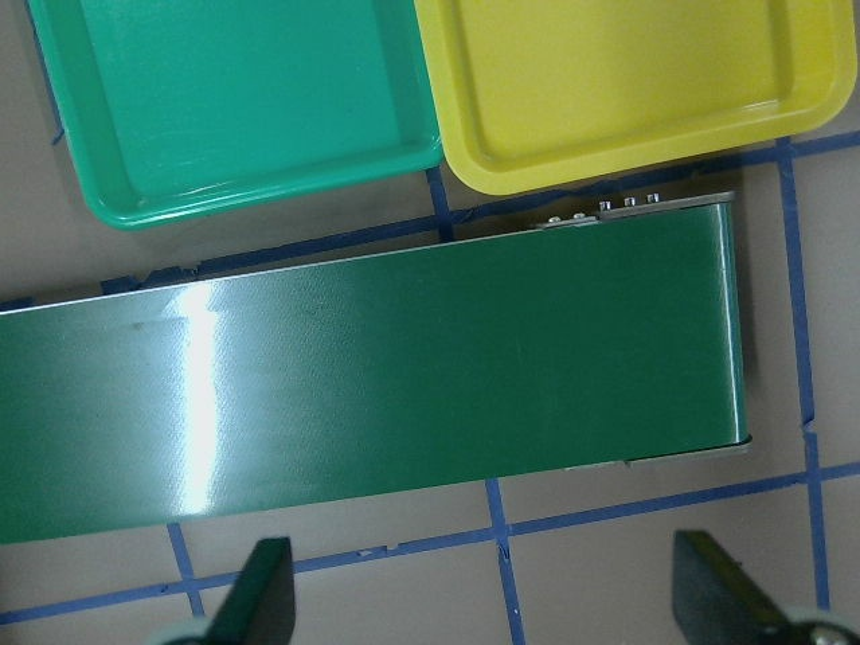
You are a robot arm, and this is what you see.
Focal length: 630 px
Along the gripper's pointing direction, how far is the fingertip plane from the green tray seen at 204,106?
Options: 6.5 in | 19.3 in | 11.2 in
11.2 in
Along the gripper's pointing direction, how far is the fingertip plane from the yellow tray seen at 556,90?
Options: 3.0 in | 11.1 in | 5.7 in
11.1 in
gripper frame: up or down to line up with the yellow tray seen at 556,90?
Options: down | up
up
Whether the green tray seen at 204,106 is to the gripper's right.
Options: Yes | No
No
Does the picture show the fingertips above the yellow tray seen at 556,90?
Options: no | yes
no
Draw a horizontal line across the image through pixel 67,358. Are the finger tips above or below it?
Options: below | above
below
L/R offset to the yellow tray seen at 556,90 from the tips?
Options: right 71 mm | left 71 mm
right 71 mm
